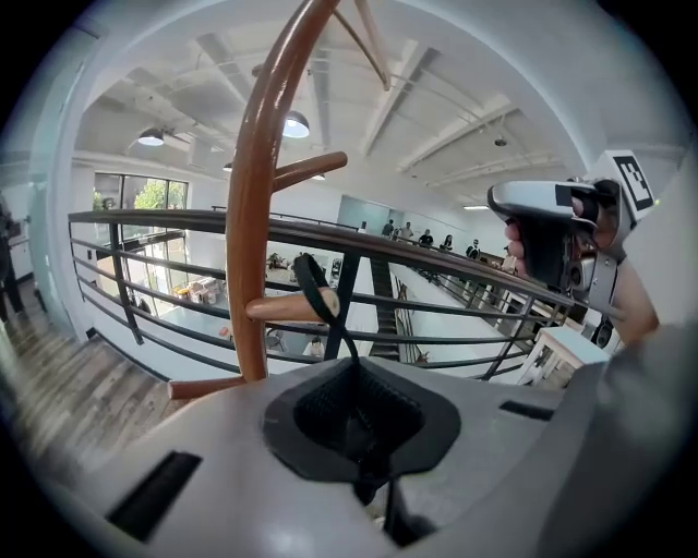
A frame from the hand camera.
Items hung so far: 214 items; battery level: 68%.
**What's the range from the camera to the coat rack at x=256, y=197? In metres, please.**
0.10

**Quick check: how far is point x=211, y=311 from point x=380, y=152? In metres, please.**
5.70

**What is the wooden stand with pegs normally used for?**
Hanging coats and bags

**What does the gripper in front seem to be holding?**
It seems to be holding a thin black strap or cord.

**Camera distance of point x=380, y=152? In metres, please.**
4.34

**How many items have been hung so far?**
214 items

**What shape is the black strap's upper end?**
It forms a rounded loop.

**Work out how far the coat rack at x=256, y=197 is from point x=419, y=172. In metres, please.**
6.18

